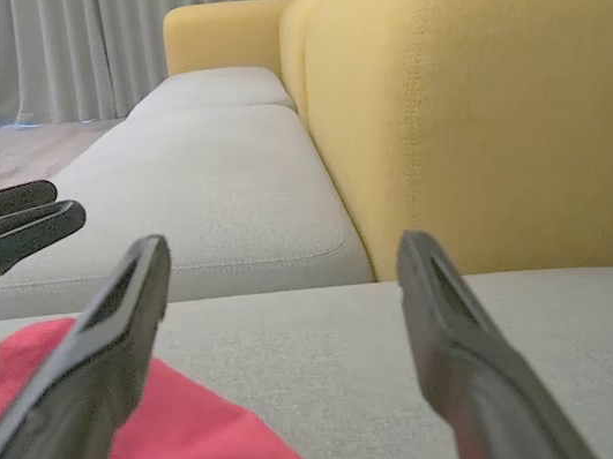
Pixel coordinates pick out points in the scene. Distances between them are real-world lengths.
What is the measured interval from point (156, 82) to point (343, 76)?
3.133 m

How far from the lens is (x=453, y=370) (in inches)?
3.28

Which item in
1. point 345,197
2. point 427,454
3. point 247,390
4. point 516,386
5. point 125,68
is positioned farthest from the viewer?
point 125,68

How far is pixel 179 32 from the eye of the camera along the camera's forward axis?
2.824 metres

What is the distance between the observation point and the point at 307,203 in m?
0.837

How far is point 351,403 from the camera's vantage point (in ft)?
1.204

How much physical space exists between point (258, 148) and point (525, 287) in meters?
0.677

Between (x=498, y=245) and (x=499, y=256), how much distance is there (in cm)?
1.5

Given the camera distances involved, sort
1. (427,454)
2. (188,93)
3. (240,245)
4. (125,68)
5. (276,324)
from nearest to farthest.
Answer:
(427,454)
(276,324)
(240,245)
(188,93)
(125,68)

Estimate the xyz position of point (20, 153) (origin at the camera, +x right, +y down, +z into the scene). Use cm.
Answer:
(-151.9, -40.0, 292.6)

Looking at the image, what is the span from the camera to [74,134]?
133.31 inches

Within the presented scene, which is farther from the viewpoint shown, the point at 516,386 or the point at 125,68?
the point at 125,68

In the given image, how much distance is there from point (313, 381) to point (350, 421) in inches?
1.84

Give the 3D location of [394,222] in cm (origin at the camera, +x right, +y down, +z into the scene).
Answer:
(10.3, -0.9, 67.9)

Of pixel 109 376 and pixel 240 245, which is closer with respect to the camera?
pixel 109 376

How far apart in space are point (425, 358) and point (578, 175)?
620 millimetres

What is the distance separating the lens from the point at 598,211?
657mm

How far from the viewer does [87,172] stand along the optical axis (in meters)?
1.027

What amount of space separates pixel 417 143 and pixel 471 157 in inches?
2.33

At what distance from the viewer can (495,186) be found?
2.082 ft

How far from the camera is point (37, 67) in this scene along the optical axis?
365.3 cm

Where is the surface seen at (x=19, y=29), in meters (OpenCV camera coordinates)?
(-1.878, -1.310, 3.558)

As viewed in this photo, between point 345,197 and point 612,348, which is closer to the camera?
point 612,348
